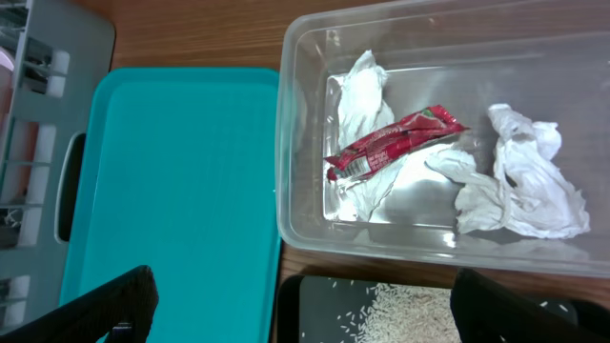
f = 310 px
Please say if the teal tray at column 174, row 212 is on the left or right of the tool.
left
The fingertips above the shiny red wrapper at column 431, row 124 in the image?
no
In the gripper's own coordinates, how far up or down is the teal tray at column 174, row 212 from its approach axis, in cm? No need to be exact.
down by 14 cm
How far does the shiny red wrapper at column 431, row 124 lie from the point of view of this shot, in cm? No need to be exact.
29 cm
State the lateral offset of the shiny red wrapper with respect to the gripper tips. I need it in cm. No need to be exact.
right by 12 cm
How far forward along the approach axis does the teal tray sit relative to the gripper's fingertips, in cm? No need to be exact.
26 cm
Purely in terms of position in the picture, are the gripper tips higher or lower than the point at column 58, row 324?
higher
